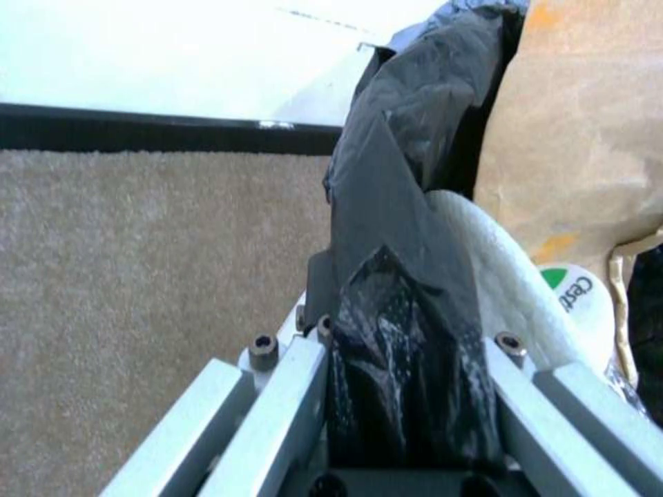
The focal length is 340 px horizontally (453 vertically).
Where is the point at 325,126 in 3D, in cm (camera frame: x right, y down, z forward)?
(-0.8, -14.9, 55.6)

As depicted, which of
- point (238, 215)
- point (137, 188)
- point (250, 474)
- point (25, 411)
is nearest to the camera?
point (250, 474)

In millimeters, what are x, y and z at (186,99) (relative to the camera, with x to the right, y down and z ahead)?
(-184, -142, 429)

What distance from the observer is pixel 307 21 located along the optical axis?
41.3 centimetres

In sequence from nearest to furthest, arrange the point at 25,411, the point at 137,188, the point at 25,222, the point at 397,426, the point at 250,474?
1. the point at 250,474
2. the point at 397,426
3. the point at 25,411
4. the point at 25,222
5. the point at 137,188

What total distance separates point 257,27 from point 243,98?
0.08m

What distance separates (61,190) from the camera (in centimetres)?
39.8

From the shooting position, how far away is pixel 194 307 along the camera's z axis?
1.393ft

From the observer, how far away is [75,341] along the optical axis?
14.11 inches

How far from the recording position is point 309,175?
1.889 feet

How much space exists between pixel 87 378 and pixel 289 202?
0.31 m

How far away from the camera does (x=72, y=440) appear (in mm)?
332

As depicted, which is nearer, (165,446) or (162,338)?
(165,446)

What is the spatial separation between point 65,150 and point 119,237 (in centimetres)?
10.5

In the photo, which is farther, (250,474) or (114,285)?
(114,285)

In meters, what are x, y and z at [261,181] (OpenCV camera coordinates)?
(-0.109, -0.077, 0.528)

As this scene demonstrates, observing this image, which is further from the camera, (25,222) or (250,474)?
(25,222)

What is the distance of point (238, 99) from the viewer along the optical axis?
1.504 feet

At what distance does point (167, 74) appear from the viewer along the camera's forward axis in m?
0.40

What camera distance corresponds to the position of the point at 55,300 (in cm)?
36.2

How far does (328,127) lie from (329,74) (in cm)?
8.6

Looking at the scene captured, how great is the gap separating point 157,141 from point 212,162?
3.00 inches

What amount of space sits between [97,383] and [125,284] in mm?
87
